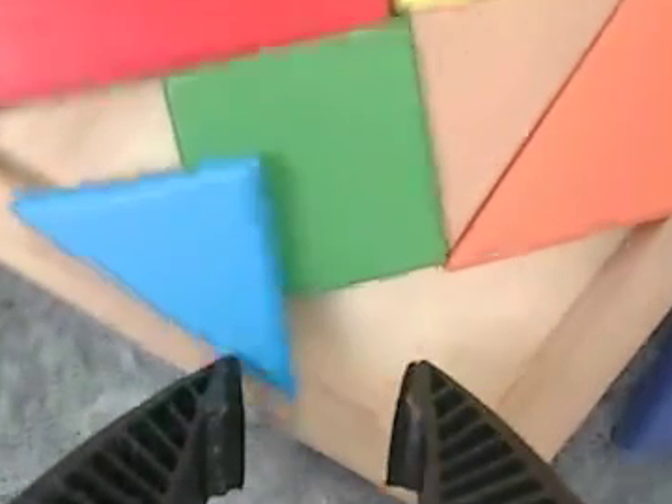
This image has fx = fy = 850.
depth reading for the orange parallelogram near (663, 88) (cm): 13.0
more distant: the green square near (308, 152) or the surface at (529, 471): green square near (308, 152)
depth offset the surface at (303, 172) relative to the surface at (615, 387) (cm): -2.5
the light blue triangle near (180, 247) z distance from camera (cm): 12.1
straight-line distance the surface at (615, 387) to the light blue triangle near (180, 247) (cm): 8.0
